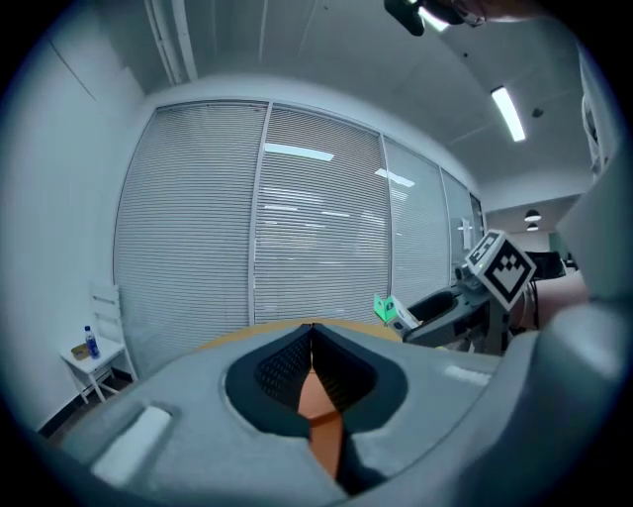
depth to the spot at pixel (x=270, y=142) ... 95.1 centimeters
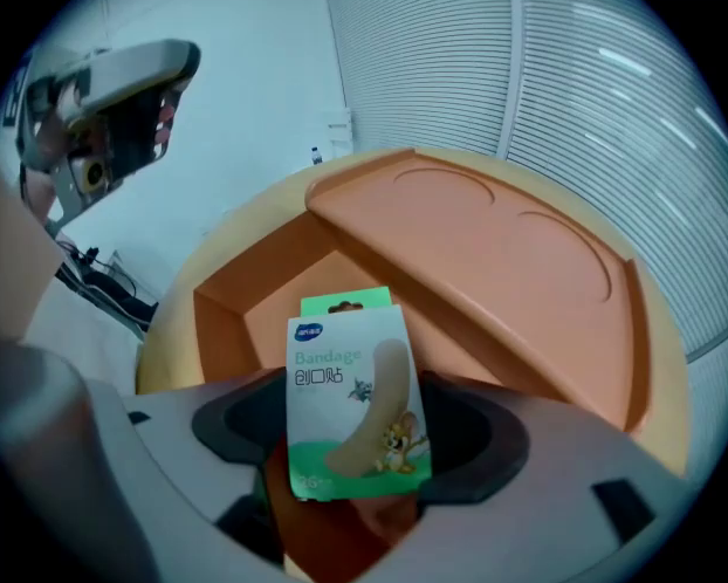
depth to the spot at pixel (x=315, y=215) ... 13.8 centimeters
